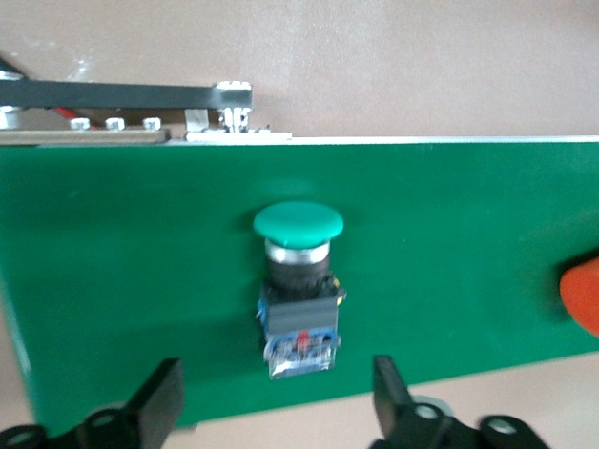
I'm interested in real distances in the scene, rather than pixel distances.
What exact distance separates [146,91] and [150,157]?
3.4 cm

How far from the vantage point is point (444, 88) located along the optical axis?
0.251 metres

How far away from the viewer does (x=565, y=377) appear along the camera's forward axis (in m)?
0.367

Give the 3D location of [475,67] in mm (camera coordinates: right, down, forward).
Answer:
(120, -108, 251)

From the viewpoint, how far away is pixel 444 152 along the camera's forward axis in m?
0.188

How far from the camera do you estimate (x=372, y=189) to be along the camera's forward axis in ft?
0.607

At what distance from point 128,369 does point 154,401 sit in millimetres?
72

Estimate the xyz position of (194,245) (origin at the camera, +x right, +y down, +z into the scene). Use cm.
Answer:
(-4.9, 1.0, 17.3)

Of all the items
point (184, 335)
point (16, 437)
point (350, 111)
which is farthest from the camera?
point (350, 111)

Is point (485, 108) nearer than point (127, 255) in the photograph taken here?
No

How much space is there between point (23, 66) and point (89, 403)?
178 mm

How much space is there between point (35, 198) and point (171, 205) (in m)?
0.054

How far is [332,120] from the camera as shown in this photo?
0.786 ft

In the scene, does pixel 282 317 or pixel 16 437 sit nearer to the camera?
pixel 16 437

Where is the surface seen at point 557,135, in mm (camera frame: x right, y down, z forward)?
(199, -69, 282)

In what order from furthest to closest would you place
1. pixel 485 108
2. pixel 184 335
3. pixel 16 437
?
pixel 485 108 > pixel 184 335 > pixel 16 437

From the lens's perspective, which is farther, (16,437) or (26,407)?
(26,407)

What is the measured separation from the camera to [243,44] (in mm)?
216

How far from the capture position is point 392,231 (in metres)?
0.194

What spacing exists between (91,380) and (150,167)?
112 millimetres

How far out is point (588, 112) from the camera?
28.3cm

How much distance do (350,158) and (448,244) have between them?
7.7 cm

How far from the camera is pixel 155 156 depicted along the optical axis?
158 millimetres
